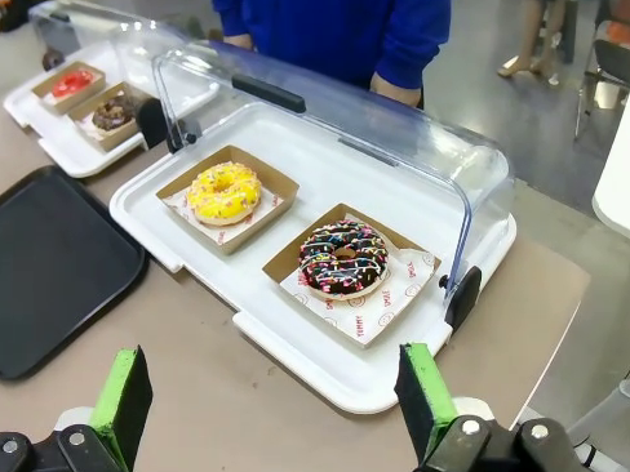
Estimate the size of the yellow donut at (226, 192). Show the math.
True span ≈ 8.7 cm
Edge pixels: (193, 208), (257, 180)
Span in the image = √((257 - 193)² + (208 - 180)²) = 70 px
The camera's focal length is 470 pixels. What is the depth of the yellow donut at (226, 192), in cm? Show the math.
Distance from the camera = focal length · true span / span in the image = 470 · 8.7 / 70 = 58.4 cm
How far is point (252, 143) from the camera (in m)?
0.691
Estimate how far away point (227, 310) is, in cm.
49.8
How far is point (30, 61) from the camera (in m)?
2.254
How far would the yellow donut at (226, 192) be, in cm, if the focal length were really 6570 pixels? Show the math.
Distance from the camera = focal length · true span / span in the image = 6570 · 8.7 / 70 = 816.6 cm
